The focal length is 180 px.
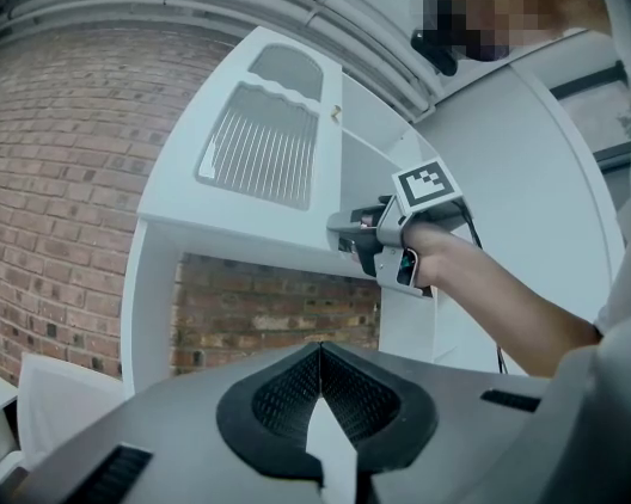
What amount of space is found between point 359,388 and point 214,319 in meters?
0.504

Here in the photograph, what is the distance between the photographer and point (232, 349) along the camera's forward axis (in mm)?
462

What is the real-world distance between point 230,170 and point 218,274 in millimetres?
335

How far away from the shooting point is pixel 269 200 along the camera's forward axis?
25.9 cm

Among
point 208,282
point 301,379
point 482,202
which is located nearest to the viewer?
point 301,379

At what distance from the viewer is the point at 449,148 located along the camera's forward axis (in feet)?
3.335

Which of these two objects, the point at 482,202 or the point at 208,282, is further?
the point at 482,202

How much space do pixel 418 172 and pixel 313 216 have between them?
16.4 centimetres

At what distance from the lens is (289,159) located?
0.959 feet

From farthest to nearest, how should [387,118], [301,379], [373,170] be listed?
[387,118]
[373,170]
[301,379]

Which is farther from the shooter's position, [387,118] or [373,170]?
[387,118]

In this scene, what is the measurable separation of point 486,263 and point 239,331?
1.871 feet

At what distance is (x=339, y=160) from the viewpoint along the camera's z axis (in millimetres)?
336

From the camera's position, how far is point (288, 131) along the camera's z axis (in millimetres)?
300

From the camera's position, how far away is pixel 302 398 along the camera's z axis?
0.081 metres

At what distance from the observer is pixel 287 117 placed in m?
0.304

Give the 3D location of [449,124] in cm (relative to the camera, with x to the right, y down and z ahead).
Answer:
(100.9, -97.1, 100.8)

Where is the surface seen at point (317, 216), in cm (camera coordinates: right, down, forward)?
(0.3, -5.7, 28.9)

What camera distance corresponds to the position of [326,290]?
65.7 cm

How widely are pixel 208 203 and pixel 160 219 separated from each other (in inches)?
2.50

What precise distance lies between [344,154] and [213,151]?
1.183 ft

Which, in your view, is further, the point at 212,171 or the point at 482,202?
the point at 482,202

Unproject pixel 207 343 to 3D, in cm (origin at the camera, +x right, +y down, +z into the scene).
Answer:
(-30.4, 25.5, 43.0)
